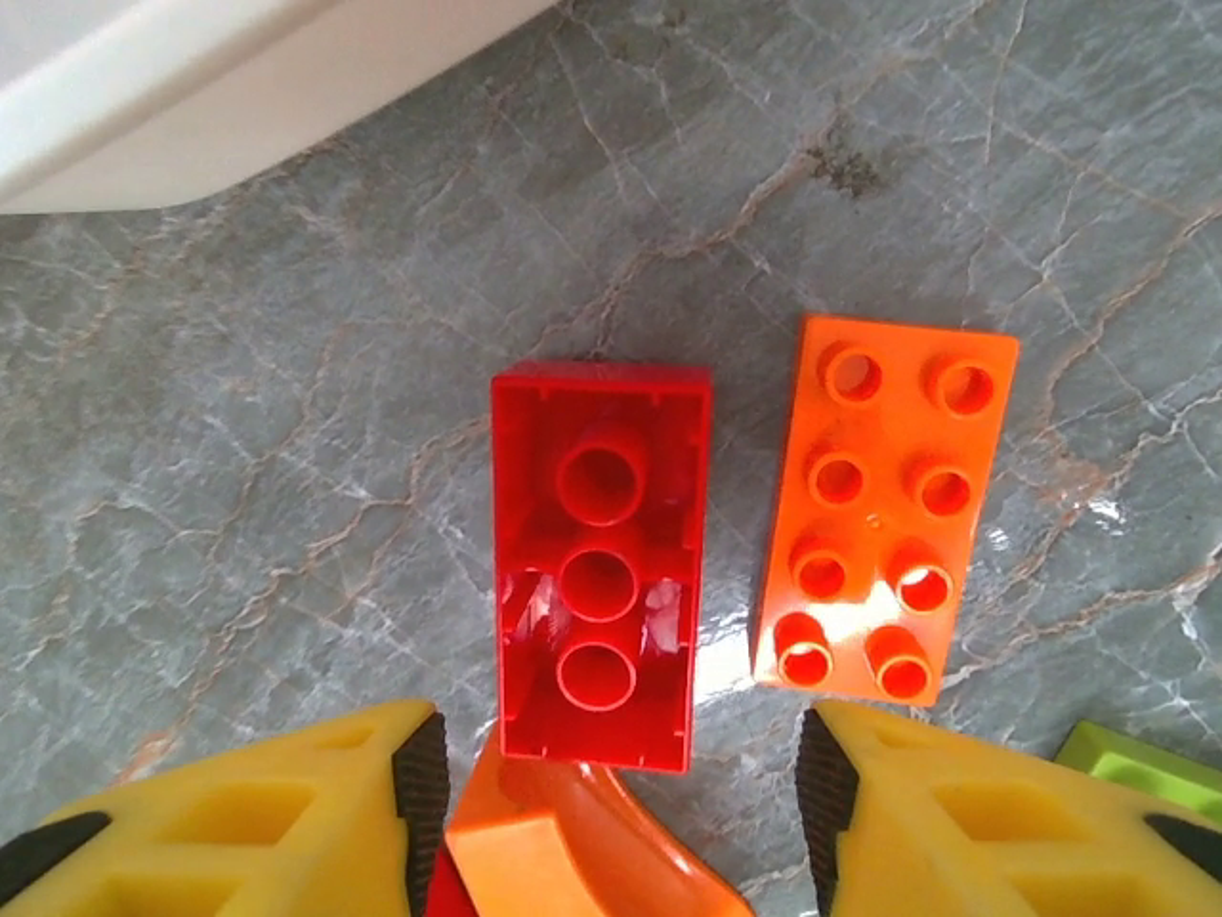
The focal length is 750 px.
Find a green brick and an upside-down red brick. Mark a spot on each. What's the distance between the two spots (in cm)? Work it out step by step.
Green brick: pixel (1146, 765), depth ≈ 12.6 cm
Upside-down red brick: pixel (600, 564), depth ≈ 11.9 cm
Difference across the image ≈ 10.0 cm
Depth difference = 12.6 - 11.9 = 0.7 cm
Distance = √(difference across the image² + depth difference²) = √(10.0² + 0.7²) = 10.0 cm
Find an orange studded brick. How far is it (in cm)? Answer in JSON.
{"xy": [886, 507], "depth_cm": 11.7}
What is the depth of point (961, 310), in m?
0.118
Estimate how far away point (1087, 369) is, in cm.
11.8
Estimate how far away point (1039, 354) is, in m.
0.119
